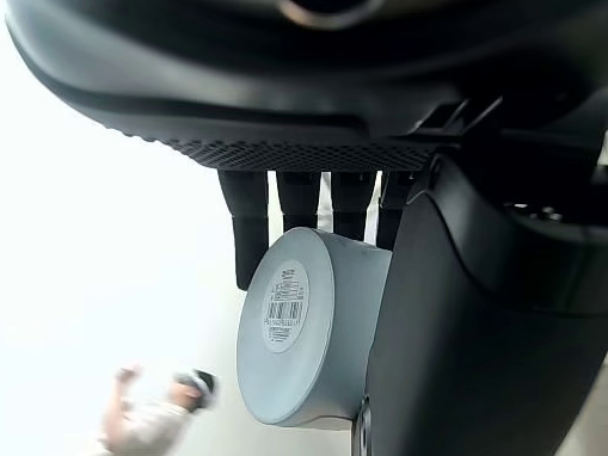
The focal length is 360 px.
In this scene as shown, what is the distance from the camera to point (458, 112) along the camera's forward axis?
5.9 cm

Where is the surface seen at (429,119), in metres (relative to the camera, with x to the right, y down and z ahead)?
(0.022, -0.019, 0.062)

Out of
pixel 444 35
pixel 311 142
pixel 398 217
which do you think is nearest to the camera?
pixel 444 35

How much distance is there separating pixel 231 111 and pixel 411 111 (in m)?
0.030

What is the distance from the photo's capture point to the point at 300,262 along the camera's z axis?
0.108 m

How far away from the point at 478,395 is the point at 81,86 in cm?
8.3

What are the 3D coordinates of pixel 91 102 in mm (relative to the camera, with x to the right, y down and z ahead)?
(-36, -21, 65)

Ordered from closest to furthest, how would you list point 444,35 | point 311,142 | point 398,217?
point 444,35
point 311,142
point 398,217

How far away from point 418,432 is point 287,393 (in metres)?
0.039

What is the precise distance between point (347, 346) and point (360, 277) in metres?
0.018

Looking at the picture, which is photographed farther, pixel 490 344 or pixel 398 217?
pixel 398 217

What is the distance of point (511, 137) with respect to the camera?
0.059 meters

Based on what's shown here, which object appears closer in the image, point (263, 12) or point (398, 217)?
point (263, 12)

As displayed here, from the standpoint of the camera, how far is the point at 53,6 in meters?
0.050

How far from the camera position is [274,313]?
0.112m

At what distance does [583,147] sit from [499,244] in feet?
0.080

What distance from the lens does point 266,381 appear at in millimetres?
103

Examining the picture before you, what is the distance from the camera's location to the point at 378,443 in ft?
0.242

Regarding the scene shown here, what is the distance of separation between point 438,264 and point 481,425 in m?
0.030

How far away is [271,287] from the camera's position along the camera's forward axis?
12.0 centimetres

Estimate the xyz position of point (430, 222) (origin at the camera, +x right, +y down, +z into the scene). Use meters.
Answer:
(0.022, -0.001, 0.062)

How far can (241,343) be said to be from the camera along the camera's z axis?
124 mm

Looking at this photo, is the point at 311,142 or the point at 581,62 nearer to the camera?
the point at 581,62
